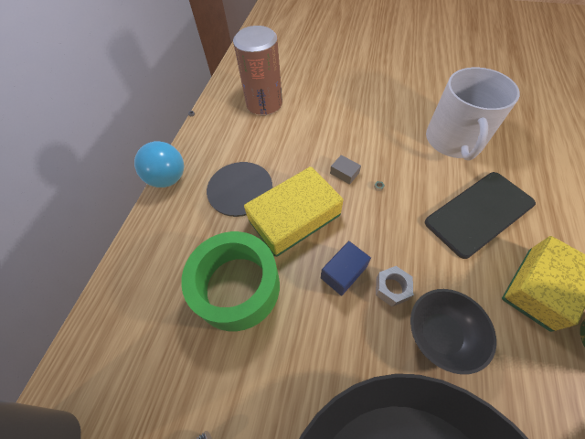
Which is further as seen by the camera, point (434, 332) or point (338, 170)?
point (338, 170)

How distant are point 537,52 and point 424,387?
685 millimetres

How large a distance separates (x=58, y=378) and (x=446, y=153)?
58.7 cm

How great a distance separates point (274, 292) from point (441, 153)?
0.344 metres

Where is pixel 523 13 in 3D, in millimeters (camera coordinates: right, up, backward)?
(515, 460, -677)

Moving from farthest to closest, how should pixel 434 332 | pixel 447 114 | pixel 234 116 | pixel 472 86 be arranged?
pixel 234 116
pixel 472 86
pixel 447 114
pixel 434 332

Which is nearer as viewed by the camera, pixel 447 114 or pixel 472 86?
pixel 447 114

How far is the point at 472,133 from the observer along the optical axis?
1.409ft

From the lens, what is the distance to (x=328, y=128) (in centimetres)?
51.7

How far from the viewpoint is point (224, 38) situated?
4.986 feet

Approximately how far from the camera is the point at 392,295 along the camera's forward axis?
0.347m

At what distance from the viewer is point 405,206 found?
1.415 feet

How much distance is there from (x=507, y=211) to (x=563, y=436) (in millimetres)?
251

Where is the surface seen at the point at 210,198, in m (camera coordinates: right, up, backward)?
(-0.121, 0.032, -0.447)

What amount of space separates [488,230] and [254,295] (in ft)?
1.027

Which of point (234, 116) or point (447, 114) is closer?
point (447, 114)

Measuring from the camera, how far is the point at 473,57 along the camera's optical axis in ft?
1.976

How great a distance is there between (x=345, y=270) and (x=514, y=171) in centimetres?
31.8

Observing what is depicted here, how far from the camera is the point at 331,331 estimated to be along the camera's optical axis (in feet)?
1.145

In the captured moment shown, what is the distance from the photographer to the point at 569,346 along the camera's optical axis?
33.1 centimetres

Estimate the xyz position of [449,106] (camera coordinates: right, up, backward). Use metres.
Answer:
(0.219, 0.158, -0.425)

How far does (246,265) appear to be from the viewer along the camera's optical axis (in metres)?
0.395

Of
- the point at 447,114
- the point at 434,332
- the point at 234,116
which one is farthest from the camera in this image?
the point at 234,116
